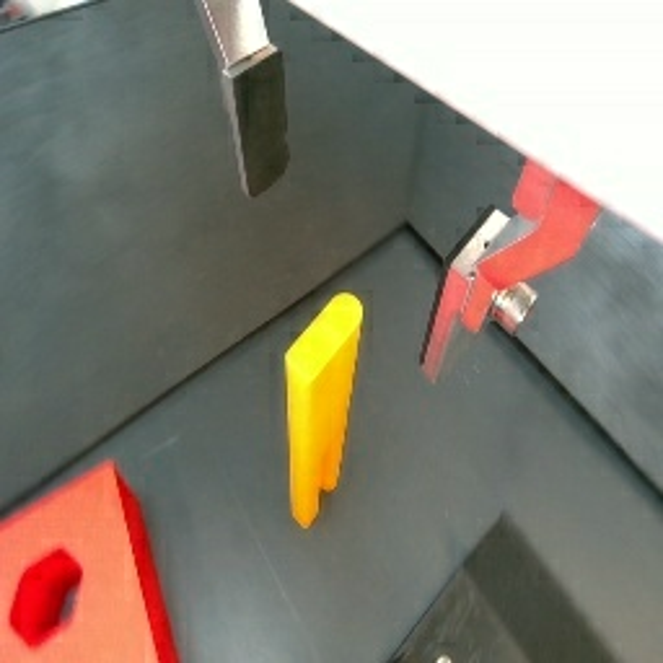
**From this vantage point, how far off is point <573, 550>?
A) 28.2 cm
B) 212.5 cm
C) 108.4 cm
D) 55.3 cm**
A

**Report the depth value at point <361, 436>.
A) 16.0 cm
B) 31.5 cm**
B

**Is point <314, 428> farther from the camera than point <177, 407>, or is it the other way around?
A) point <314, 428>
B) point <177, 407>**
B

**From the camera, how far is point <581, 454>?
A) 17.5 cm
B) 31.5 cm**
B

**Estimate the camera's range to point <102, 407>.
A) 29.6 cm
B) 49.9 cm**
A

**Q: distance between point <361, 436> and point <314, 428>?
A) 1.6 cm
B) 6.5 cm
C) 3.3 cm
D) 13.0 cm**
D

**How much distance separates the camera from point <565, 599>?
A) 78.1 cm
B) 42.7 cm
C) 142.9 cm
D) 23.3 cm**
D

